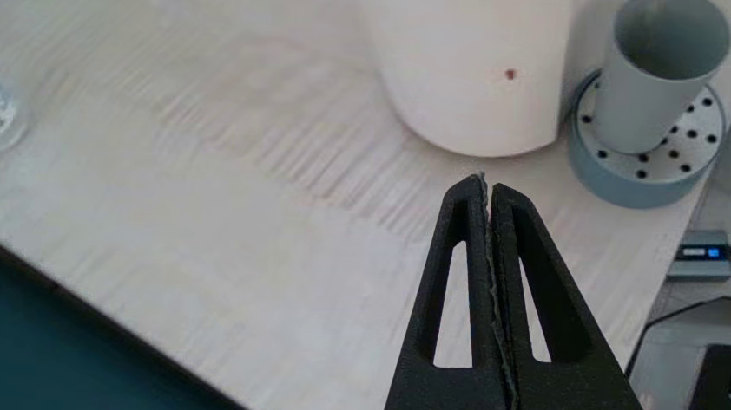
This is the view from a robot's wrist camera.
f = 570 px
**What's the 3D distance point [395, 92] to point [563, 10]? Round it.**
approx 17 cm

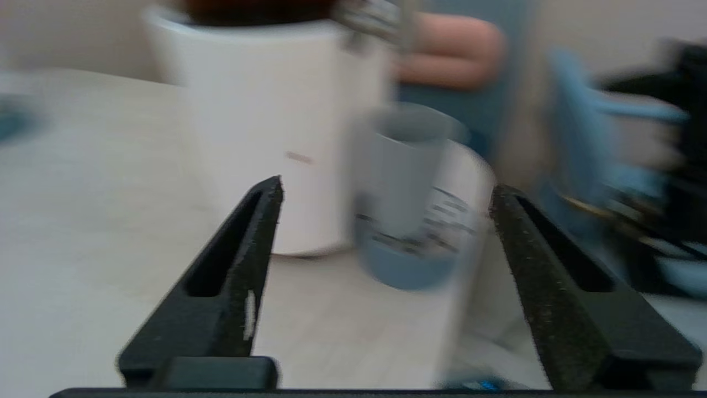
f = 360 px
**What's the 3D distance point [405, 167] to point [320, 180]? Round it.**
approx 8 cm

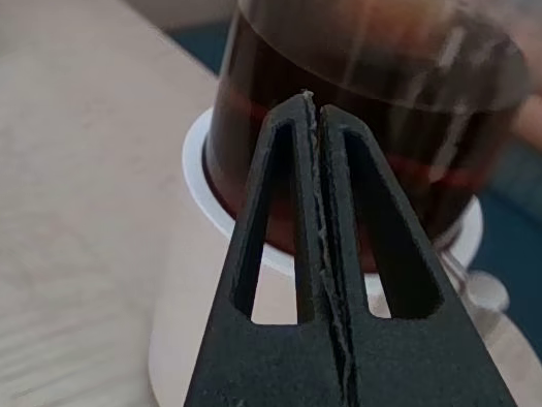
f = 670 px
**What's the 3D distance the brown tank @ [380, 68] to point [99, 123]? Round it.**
approx 59 cm

